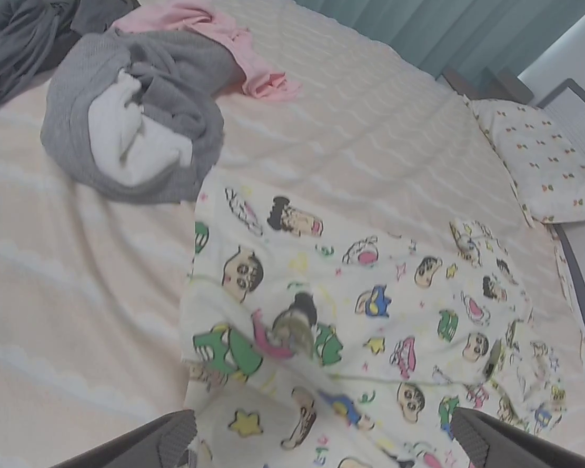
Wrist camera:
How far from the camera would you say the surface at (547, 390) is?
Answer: It's 0.288 meters away.
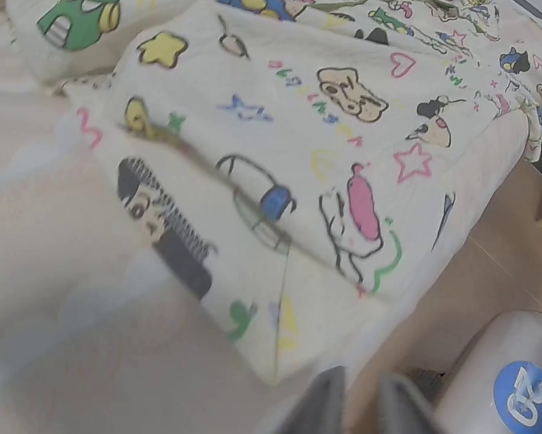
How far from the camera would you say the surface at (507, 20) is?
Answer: It's 0.454 meters away.
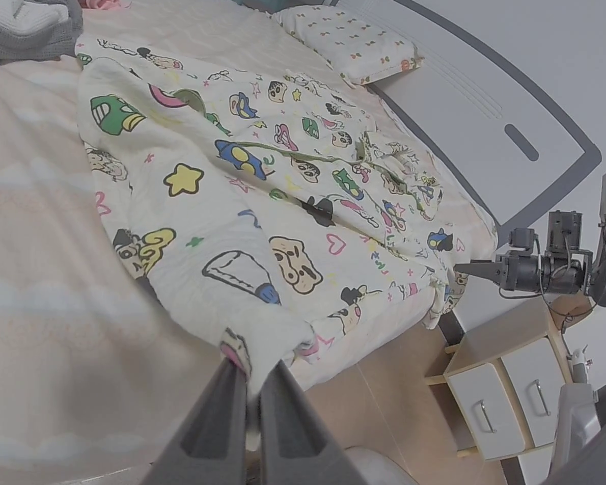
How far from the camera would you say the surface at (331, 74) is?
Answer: It's 0.760 meters away.
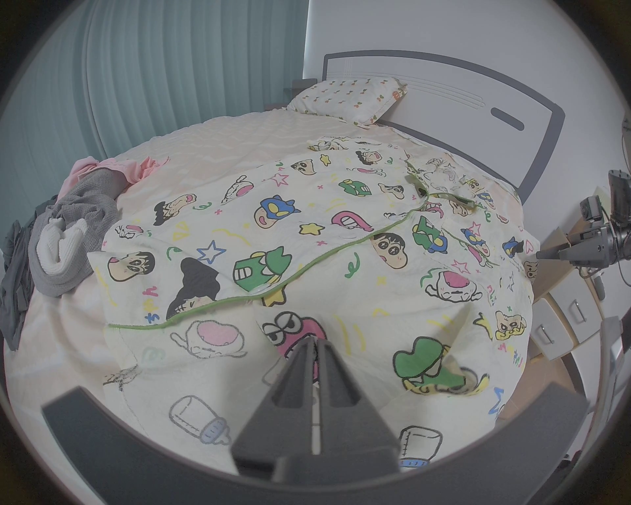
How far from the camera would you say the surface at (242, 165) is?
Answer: It's 0.256 meters away.
